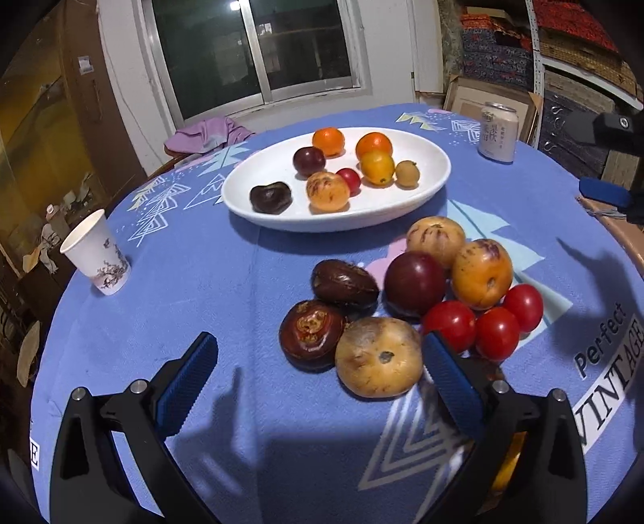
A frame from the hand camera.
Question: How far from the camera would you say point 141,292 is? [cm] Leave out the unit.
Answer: 21.0

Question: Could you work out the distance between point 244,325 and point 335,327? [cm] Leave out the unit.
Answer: 7.2

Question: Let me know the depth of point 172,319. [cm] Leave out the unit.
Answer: 17.8

